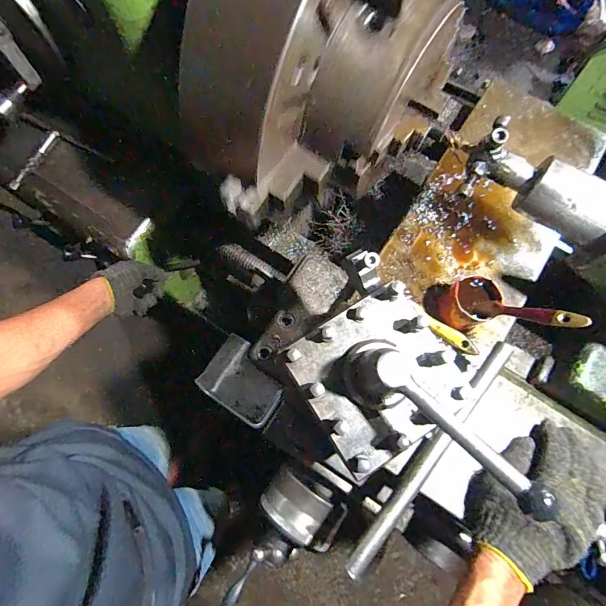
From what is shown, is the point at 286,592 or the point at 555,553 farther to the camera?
the point at 286,592

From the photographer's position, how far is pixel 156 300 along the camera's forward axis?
0.69 meters

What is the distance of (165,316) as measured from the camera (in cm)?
140.6

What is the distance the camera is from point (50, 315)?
0.50 meters

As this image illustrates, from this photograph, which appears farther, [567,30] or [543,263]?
[567,30]

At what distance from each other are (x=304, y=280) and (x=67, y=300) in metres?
0.35

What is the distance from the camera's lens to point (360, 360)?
349mm

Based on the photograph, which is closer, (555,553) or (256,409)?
(555,553)

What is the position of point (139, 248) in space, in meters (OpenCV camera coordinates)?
(-0.294, -0.098, 0.684)

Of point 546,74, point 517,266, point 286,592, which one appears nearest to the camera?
point 517,266

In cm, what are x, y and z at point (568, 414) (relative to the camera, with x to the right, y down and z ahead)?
(39.5, 16.6, 56.4)

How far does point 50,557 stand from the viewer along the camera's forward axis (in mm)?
273

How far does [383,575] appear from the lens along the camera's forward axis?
47.25 inches

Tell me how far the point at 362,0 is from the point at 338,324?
309mm

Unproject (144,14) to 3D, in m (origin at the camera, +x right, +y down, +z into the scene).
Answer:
(-0.163, -0.298, 0.392)

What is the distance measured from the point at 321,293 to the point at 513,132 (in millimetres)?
407

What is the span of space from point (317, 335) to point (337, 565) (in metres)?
1.18

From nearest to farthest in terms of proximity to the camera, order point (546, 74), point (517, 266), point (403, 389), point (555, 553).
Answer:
point (403, 389) → point (555, 553) → point (517, 266) → point (546, 74)

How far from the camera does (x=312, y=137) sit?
425 mm

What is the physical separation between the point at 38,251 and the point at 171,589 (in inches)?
56.44

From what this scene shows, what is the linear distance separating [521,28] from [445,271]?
134.8 cm

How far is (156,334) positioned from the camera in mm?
1385

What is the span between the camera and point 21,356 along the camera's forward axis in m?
0.45
